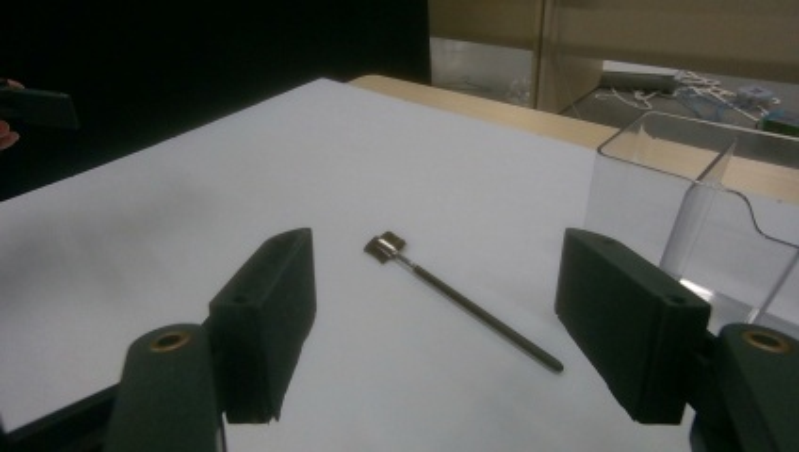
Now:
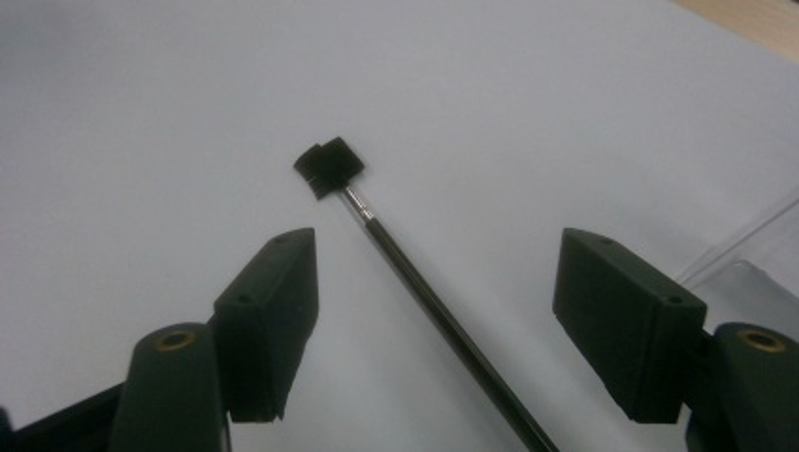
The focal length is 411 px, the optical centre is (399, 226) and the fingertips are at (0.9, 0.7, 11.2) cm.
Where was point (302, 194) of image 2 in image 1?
[371, 264]
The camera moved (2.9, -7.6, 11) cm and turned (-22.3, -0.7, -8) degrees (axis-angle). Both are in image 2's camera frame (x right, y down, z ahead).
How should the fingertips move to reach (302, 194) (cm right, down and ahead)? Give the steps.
Same point in image 1: (371, 264)
Lens distortion: small
Corrected for the turn = (371, 264) rotated by (22.3, 0.7, 8) degrees = (381, 97)
Parallax in y = 97 - 194 = -97 px
Pixels from centre = 97 - 226 = -129 px
Depth = (focal length * move down - pixels from centre * move ahead) / parallax = (411 * (-7.6) - (-129) * 11) / (-97) = (-3123.6 - (-1419)) / (-97) = -1704.6 / (-97) = 17.6 cm
Right of the camera = (x - centre x) * depth / focal length = (302 - 399) * 17.6 / 411 = -4.2 cm
Down from the camera = (y - centre y) * depth / focal length = (194 - 226) * 17.6 / 411 = -1.4 cm
From the fingertips = (right, down, depth) - fingertips = (-4.2, -1.4, 17.6) - (0.9, 0.7, 11.2) = (-5.1, -2.1, 6.4) cm
Between the fingers? no
